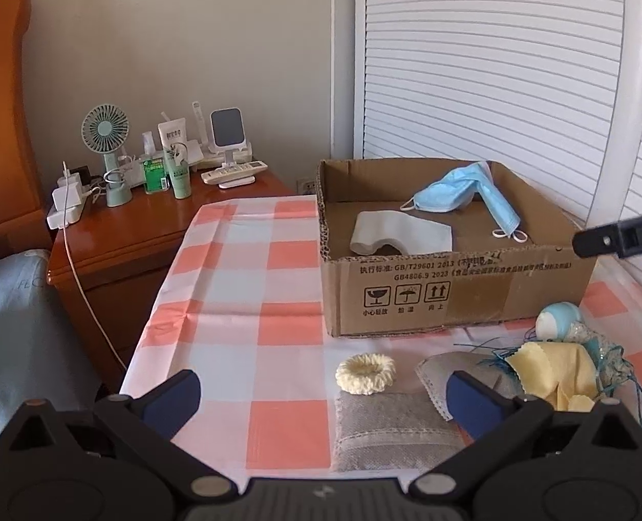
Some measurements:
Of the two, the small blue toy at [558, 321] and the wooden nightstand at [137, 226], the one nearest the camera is the small blue toy.
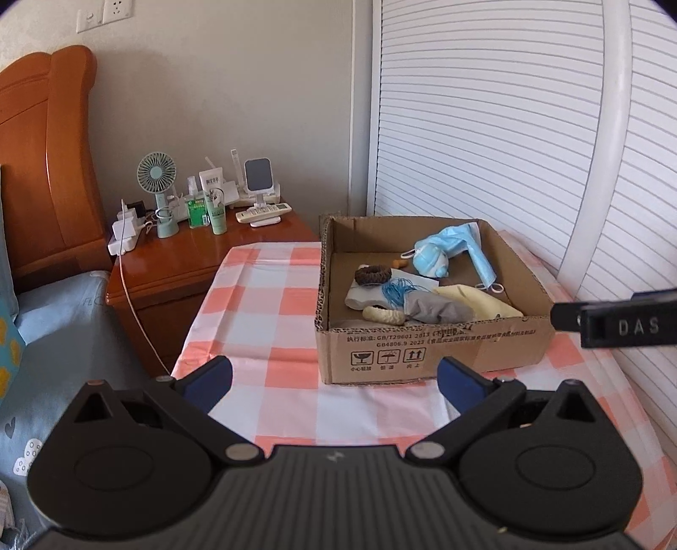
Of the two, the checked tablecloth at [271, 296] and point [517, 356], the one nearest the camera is point [517, 356].
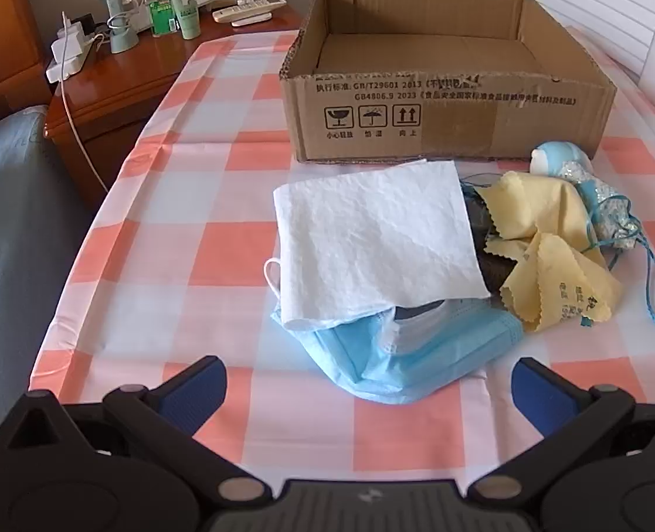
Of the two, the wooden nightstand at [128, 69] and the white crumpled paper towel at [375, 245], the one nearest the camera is the white crumpled paper towel.
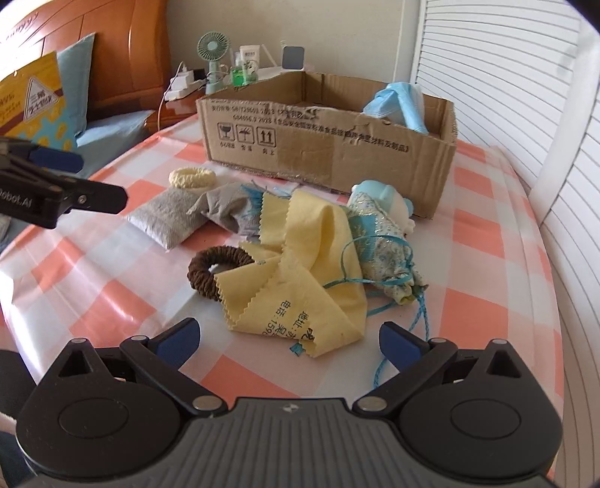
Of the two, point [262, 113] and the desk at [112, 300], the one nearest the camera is the desk at [112, 300].
